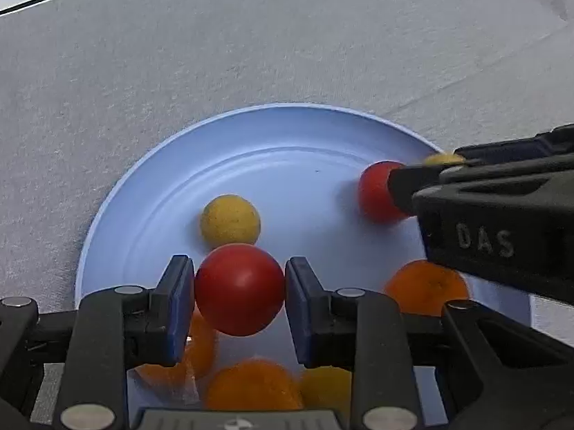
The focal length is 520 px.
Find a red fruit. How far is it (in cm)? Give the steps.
Location: (238, 282)
Edge pixels: (207, 256), (271, 320)
Apparent span = √((271 - 207)² + (320 - 256)²) = 91 px
Actual span ≈ 2.8 cm
Distance = focal length · actual span / apparent span = 520 · 2.8 / 91 = 16.0 cm
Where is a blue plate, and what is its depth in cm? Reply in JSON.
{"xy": [296, 160], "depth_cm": 26.8}
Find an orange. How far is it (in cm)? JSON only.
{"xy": [422, 285], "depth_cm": 19.9}
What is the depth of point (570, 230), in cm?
7.5
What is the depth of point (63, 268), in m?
0.229
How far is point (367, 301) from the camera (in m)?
0.101
